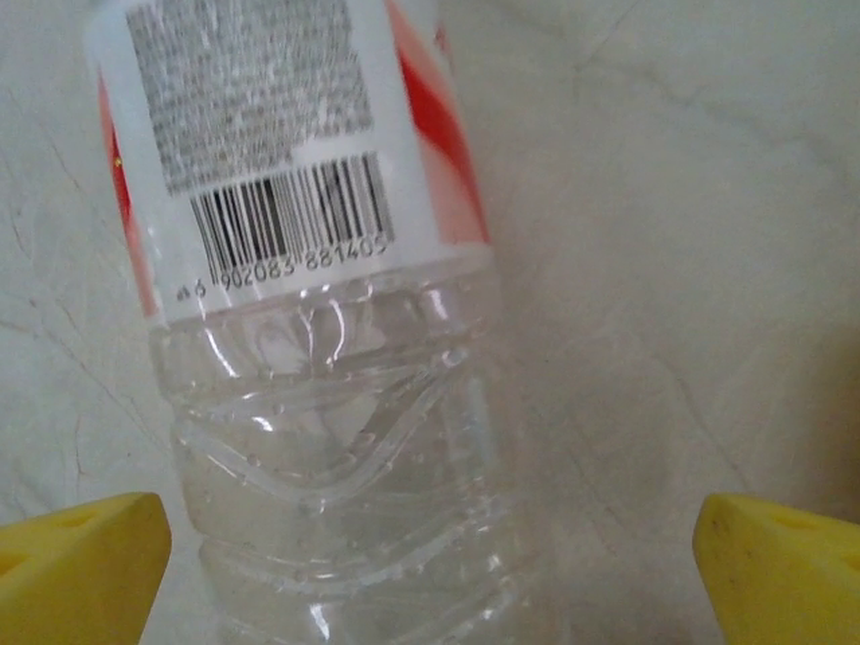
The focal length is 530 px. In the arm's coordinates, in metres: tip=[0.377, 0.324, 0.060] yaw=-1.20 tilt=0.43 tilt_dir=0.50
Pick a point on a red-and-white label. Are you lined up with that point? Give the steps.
Red-and-white label: pixel (298, 202)
Spot straight below the gripper: (432, 523)
Error right in the picture ≈ -0.017 m
Error up in the picture ≈ 0.053 m
Picture right, in the arm's axes = (cos(yaw), sin(yaw)) = (cos(-1.20), sin(-1.20)) = (0.362, -0.932)
Picture up, in the arm's axes = (-sin(yaw), cos(yaw)) = (0.932, 0.362)
Move = error right · picture right + error up · picture up = -0.017 · (0.362, -0.932) + 0.053 · (0.932, 0.362) = (0.043, 0.035) m
New position = tip + move = (0.377, 0.324) + (0.043, 0.035) = (0.420, 0.359) m
Distance to move = √(0.043² + 0.035²) = 0.055 m
Lined up (within 0.02 m)? 0.055 ≥ 0.02, so no
